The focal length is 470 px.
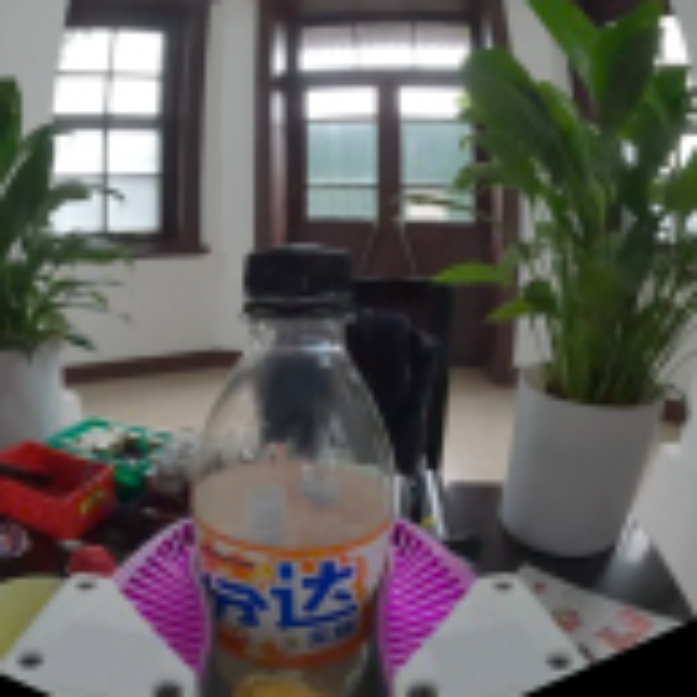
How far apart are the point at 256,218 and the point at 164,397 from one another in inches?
52.40

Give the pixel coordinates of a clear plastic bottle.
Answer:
(294, 505)

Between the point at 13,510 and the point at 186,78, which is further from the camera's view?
the point at 186,78

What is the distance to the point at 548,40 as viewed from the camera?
2.383 metres

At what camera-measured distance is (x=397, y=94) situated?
9.892 ft

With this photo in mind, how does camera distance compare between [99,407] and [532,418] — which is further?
[99,407]

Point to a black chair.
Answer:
[413, 326]

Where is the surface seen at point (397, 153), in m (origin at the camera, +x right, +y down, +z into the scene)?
(0.372, -1.365, 3.142)

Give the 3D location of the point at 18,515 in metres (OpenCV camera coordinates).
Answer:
(-0.303, 0.166, 0.344)

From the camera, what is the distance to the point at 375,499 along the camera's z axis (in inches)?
4.03

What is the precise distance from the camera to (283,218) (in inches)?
127.80

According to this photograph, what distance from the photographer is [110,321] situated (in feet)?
8.937

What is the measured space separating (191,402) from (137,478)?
7.233 ft

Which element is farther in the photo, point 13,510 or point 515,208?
point 515,208

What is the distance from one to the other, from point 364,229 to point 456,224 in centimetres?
66.4

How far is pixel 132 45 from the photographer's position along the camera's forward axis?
8.321ft

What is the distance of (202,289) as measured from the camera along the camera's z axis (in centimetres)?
317.7

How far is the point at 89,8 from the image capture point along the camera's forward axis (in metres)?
2.175

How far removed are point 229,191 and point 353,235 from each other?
0.941m
